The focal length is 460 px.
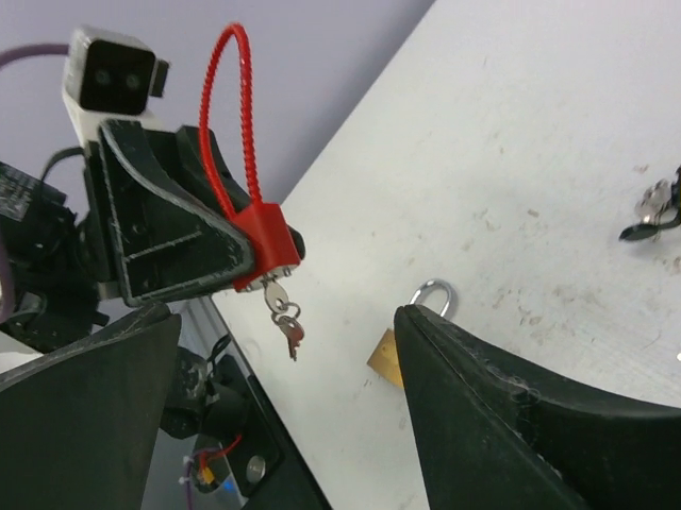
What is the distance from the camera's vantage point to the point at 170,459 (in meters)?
0.636

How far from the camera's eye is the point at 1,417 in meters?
0.057

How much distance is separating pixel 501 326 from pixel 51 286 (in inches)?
14.78

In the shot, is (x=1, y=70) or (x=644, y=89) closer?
(x=644, y=89)

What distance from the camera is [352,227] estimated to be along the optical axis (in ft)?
2.069

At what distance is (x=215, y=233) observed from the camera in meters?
0.202

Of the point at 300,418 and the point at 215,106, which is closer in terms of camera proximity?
the point at 300,418

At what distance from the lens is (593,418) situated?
2.26 inches

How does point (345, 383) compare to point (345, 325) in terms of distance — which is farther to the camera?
point (345, 325)

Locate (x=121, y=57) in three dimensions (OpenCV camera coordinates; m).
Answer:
(-0.123, -0.111, 0.247)

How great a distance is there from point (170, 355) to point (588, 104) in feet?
1.636

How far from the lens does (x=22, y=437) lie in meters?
0.061

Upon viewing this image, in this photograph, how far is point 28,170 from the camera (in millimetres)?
602

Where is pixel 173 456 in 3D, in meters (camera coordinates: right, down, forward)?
(-0.237, 0.287, 0.635)

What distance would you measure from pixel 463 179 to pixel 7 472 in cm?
53.7

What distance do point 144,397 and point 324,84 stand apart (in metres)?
0.733

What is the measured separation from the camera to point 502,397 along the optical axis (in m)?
0.080
